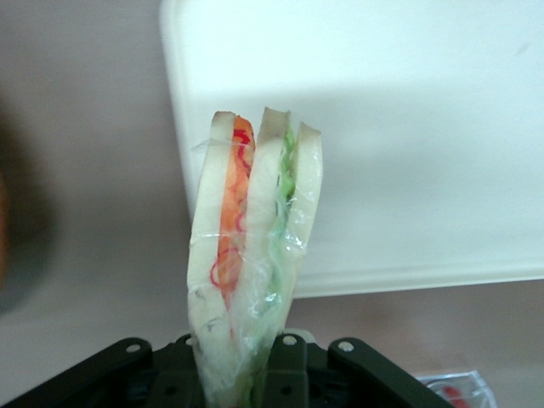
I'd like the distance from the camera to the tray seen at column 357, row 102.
Relative to the camera, the tray seen at column 357, row 102 sits at a depth of 257 mm.
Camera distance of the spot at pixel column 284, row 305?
The camera depth at the spot at pixel column 284, row 305 is 123 mm.
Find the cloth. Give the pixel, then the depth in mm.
This photo doesn't show any cloth.
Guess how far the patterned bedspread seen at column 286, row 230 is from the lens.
This image doesn't seem to have a patterned bedspread in it.
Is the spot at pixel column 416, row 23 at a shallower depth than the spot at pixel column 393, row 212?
yes
